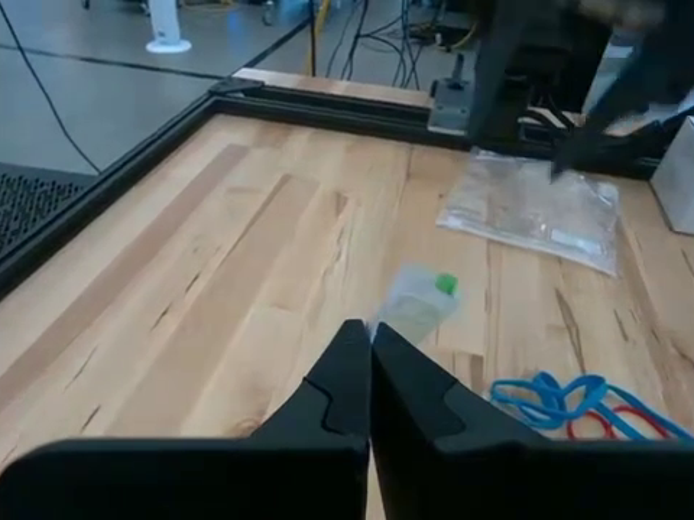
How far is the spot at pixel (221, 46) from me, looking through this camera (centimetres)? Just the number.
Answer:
343
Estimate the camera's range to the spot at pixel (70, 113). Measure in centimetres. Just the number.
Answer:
241
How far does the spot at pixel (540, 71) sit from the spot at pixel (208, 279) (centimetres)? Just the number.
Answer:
41
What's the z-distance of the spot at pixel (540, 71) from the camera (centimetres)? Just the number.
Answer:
52
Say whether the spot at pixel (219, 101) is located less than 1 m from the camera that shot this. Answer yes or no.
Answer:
Yes.
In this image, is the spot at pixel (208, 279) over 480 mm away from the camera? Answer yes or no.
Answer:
No.
